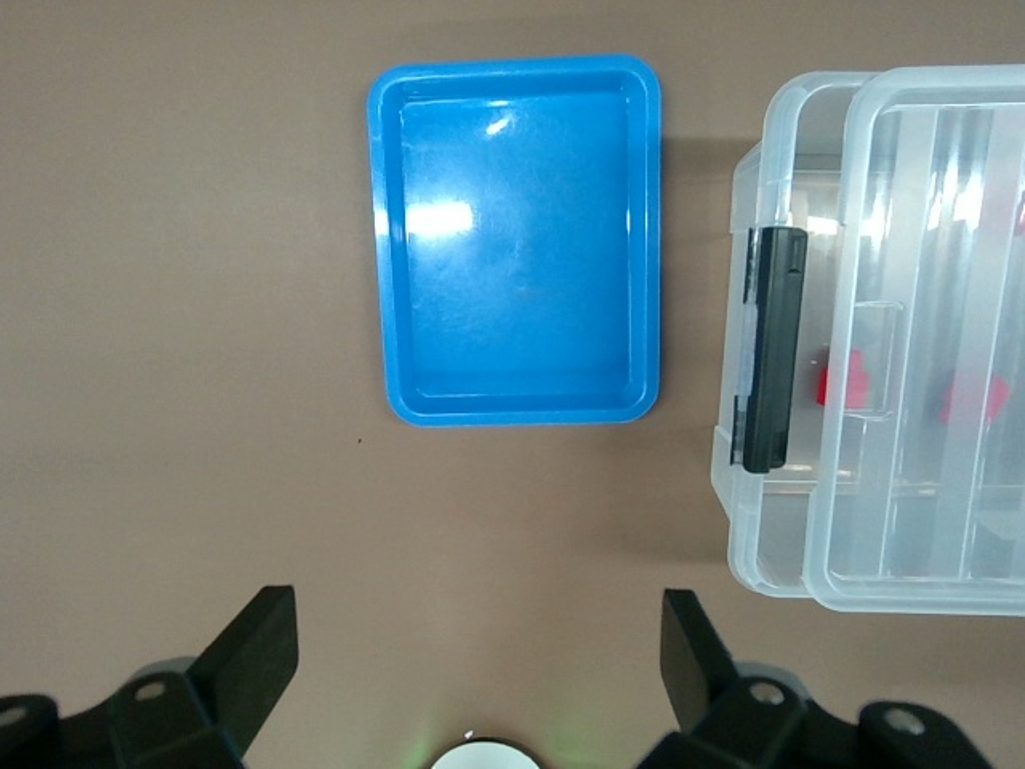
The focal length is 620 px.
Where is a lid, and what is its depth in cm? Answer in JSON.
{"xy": [514, 169], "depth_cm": 58.8}
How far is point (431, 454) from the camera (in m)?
0.647
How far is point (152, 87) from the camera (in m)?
0.584
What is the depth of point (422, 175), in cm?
59.1
